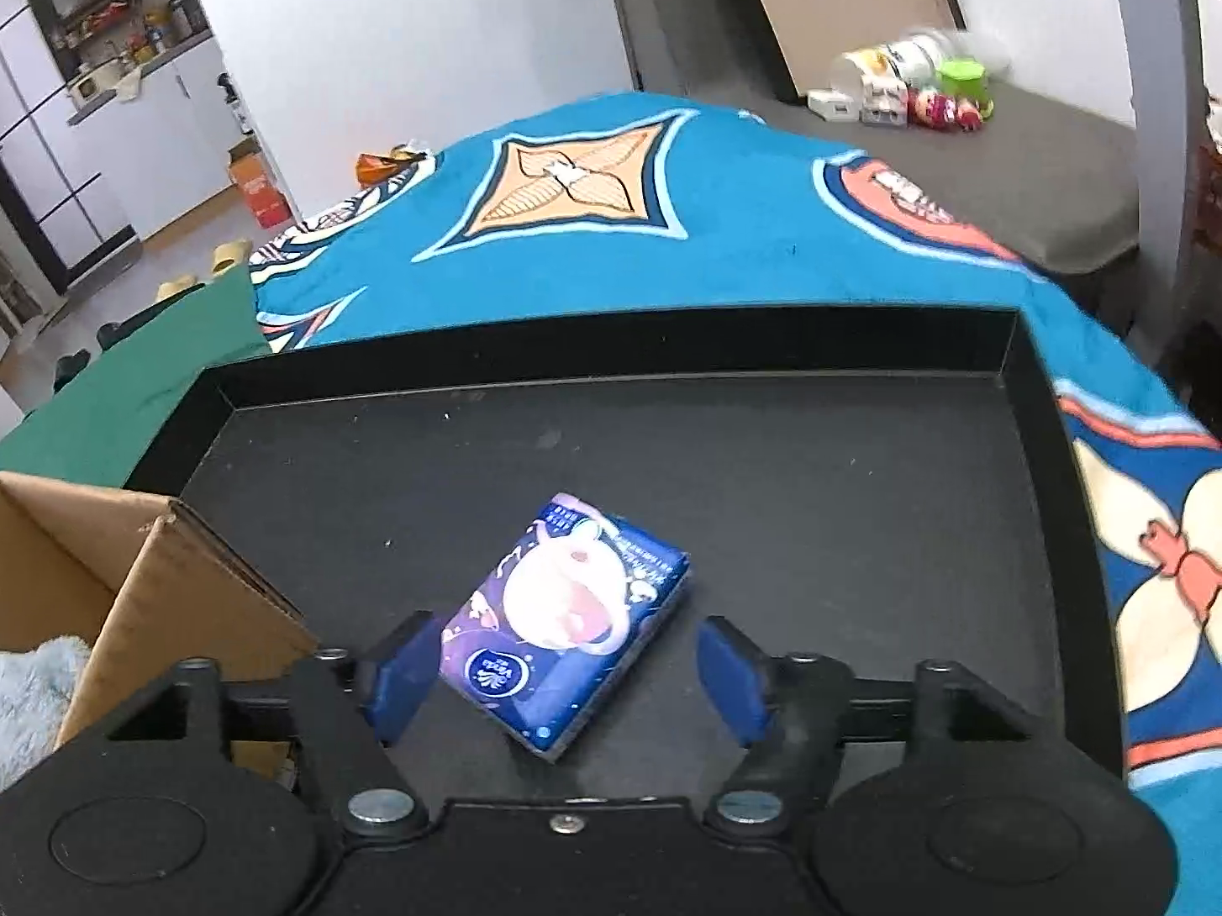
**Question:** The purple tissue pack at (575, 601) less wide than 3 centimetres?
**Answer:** Nope

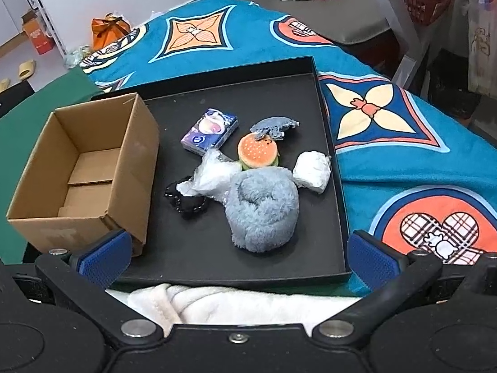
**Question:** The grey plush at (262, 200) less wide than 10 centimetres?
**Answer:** Yep

